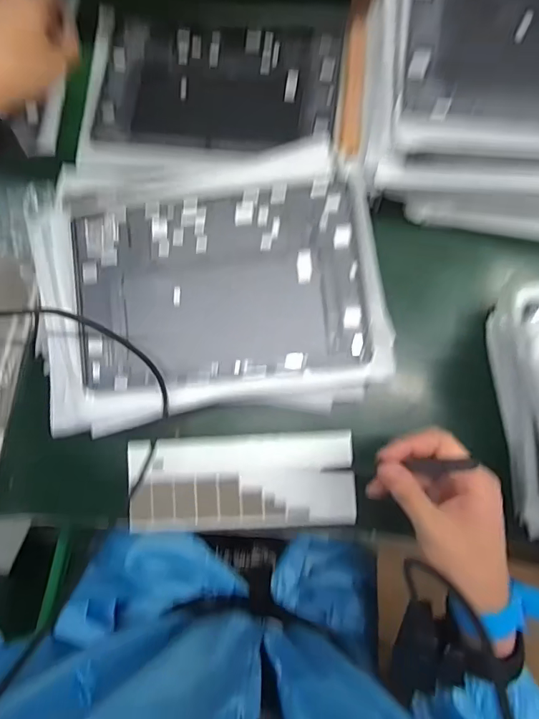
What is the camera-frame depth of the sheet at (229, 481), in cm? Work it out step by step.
Edge pixels: (133, 497), (355, 485)
Actual size across the view ≈ 21.7 cm
Apparent size = √((355 − 133)² + (497 − 485)²) = 222 px
Focal length ≈ 460 px
Distance from the camera = focal length × actual size ÷ apparent size = 460 × 21.7 ÷ 222 = 45.0 cm
